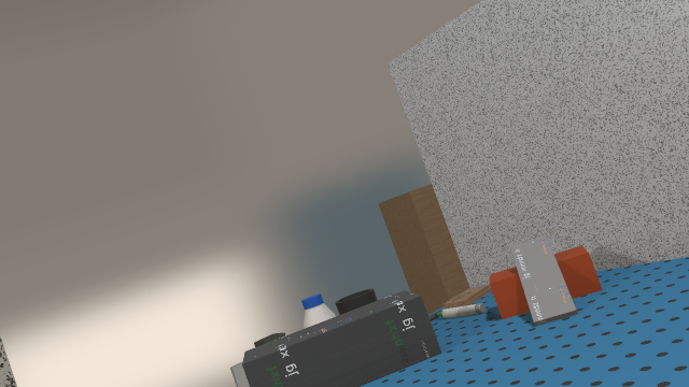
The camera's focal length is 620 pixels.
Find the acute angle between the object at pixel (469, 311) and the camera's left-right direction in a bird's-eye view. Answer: 49°
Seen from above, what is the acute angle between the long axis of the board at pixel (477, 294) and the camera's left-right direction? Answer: 45°
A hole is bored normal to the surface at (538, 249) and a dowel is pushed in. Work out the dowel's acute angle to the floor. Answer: 58°
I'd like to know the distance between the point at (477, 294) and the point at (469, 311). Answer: 108 millimetres
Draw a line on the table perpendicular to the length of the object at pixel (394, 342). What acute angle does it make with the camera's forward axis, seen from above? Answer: 8°
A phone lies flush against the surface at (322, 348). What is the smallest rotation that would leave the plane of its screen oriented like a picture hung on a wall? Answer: 0°
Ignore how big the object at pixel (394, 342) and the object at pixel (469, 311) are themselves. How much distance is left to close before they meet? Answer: 99 millimetres
